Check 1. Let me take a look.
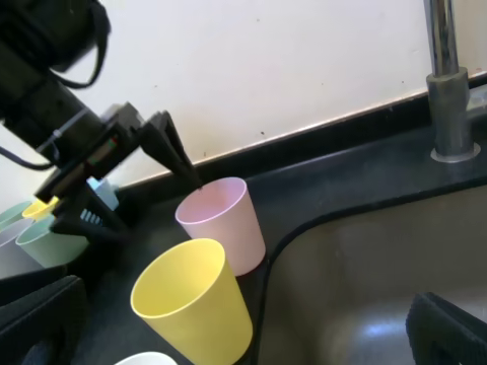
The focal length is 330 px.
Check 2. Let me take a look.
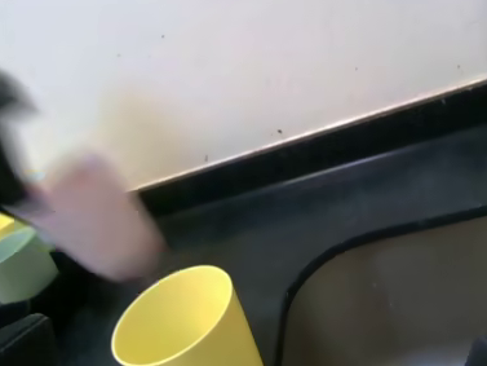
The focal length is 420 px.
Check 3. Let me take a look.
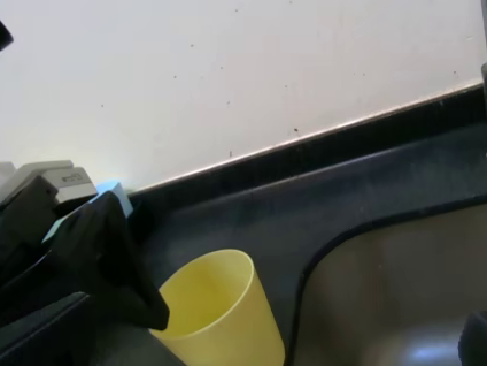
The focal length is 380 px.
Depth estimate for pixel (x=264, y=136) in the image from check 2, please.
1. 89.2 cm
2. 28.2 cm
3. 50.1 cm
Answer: 3.
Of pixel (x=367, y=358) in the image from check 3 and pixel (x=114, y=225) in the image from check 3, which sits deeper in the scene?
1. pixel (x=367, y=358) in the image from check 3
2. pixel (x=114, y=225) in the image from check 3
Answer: 1.
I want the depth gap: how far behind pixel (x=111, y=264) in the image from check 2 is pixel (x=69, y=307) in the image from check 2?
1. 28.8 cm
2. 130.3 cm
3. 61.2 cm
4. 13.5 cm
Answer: 4.
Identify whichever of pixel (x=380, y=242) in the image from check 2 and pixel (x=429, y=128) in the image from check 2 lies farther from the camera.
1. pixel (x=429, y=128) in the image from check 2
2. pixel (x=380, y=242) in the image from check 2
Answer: 1.
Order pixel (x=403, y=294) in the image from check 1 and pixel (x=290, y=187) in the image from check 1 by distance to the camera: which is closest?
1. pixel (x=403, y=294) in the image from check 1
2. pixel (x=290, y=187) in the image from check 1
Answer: 1.
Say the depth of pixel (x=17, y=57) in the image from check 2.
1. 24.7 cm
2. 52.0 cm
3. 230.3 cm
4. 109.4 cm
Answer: 2.
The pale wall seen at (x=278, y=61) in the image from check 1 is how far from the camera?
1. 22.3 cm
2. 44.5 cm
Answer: 2.
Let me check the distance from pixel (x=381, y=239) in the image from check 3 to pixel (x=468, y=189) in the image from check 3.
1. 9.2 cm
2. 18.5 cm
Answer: 1.
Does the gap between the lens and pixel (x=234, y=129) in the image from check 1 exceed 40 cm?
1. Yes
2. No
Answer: 1.
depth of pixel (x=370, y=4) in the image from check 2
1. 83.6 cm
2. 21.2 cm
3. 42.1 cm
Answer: 3.
